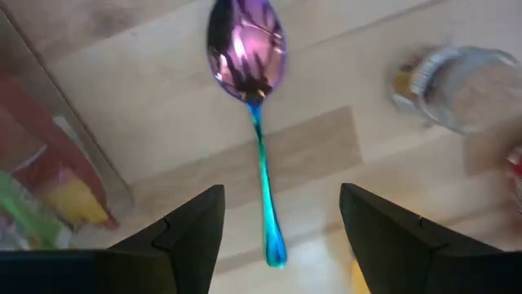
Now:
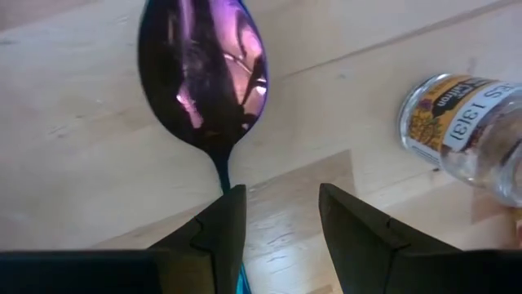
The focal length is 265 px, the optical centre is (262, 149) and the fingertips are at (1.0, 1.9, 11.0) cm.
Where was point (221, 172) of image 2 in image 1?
[255, 119]
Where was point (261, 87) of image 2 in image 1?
[279, 48]
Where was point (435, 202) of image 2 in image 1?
[428, 154]
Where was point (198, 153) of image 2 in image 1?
[240, 106]
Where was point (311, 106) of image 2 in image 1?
[319, 72]
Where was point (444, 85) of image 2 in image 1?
[419, 53]
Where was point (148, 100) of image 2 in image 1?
[210, 66]
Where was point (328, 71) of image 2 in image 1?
[330, 46]
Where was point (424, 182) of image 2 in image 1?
[416, 136]
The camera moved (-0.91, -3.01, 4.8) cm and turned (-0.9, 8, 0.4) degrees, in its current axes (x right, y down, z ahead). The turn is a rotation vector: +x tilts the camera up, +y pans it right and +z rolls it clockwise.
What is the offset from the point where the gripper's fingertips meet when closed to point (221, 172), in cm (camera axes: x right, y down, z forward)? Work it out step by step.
In image 1: (255, 119)
Lens distortion: small
Corrected for the turn = (255, 119) rotated by (0.9, -8, -0.4) degrees = (217, 115)
Parallax in y = 115 - 172 = -57 px
Pixels from centre = 115 - 149 = -34 px
Depth = (focal length * move down - pixels from centre * move ahead) / parallax = (265 * (-3.01) - (-34) * 4.8) / (-57) = (-797.65 - (-163.2)) / (-57) = -634.45 / (-57) = 11.1 cm
Right of the camera = (x - centre x) * depth / focal length = (221 - 262) * 11.1 / 265 = -1.7 cm
Down from the camera = (y - centre y) * depth / focal length = (172 - 149) * 11.1 / 265 = 1.0 cm
Offset = (right, down, depth) - fingertips = (-1.7, 1.0, 11.1) - (1.0, 1.9, 11.0) = (-2.7, -0.9, 0.1) cm
Between the fingers? maybe
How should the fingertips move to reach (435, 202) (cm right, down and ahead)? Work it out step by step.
In image 1: (428, 154)
Lens distortion: small
Corrected for the turn = (428, 154) rotated by (0.9, -8, -0.4) degrees = (380, 149)
Parallax in x = 380 - 435 = -55 px
Pixels from centre = 380 - 262 = 118 px
Depth = (focal length * move right - pixels from centre * move ahead) / parallax = (265 * (-0.91) - 118 * 4.8) / (-55) = (-241.15 - 566.4) / (-55) = -807.55 / (-55) = 14.7 cm
Right of the camera = (x - centre x) * depth / focal length = (435 - 262) * 14.7 / 265 = 9.6 cm
Down from the camera = (y - centre y) * depth / focal length = (202 - 149) * 14.7 / 265 = 2.9 cm
Offset = (right, down, depth) - fingertips = (9.6, 2.9, 14.7) - (1.0, 1.9, 11.0) = (8.6, 1.0, 3.7) cm
Between the fingers? no
